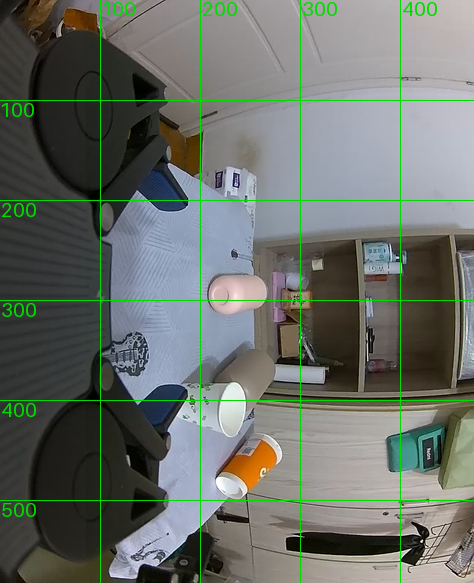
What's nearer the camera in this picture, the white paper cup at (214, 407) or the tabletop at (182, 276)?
white paper cup
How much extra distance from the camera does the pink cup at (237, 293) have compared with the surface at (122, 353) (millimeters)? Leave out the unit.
136
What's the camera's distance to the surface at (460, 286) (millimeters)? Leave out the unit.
613
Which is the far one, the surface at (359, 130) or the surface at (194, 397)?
surface at (359, 130)
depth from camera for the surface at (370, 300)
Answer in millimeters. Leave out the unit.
843
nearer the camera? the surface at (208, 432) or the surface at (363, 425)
surface at (208, 432)
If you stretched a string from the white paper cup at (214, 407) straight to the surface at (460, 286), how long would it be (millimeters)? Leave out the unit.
741
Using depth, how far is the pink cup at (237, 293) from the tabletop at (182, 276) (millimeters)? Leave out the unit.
87
